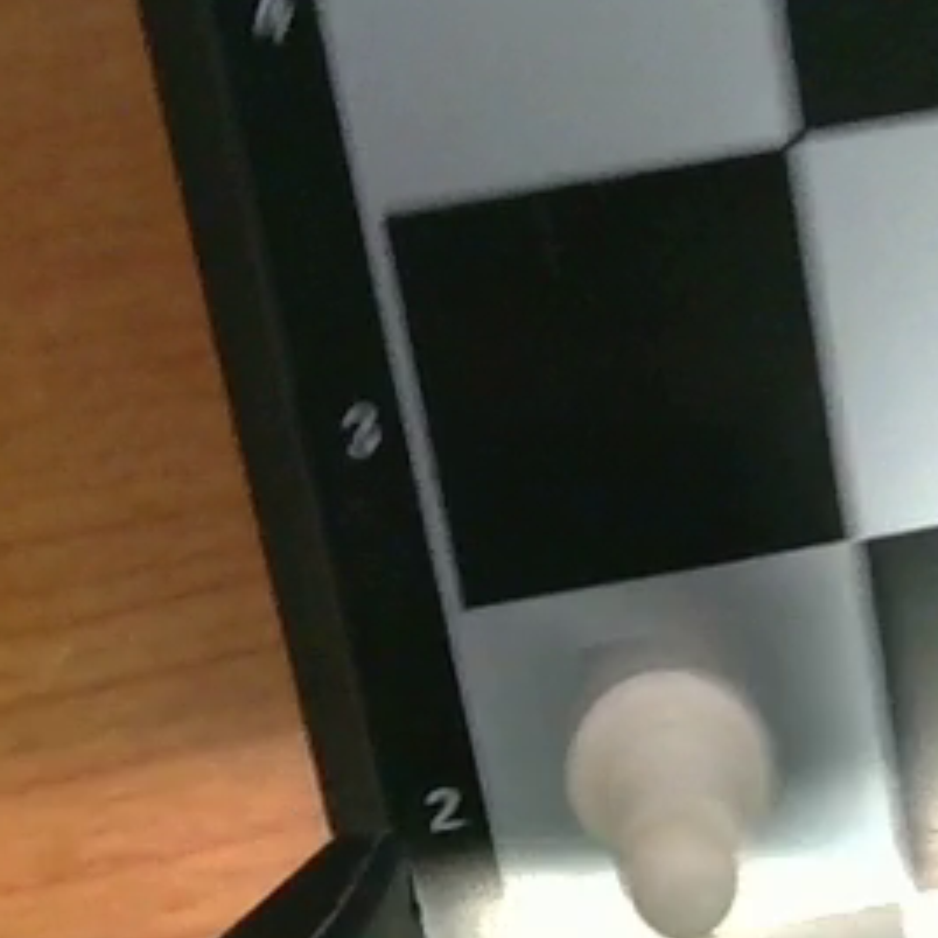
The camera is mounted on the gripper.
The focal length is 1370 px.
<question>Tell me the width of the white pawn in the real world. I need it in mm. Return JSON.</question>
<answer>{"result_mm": 16}</answer>
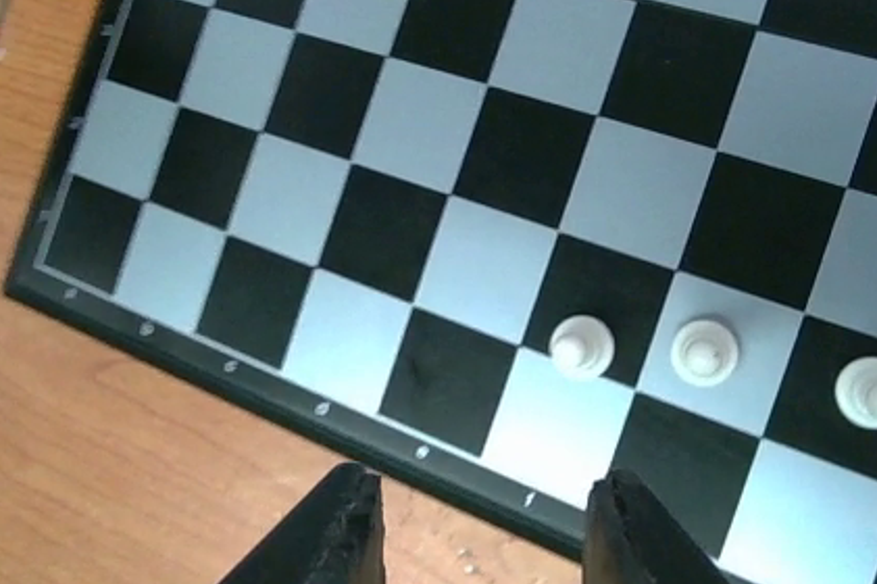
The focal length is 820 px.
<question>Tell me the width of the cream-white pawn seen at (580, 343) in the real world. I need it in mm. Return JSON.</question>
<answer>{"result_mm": 16}</answer>
